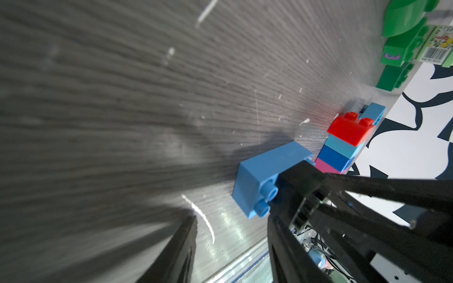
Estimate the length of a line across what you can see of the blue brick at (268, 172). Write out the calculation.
Real size ≈ 6.7 cm
Edges: (238, 205), (297, 143)
Size in pixels = sqrt((297 - 238)^2 + (205 - 143)^2) = 86 px
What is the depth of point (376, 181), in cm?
9.9
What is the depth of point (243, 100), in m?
0.076
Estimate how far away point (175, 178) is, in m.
0.073
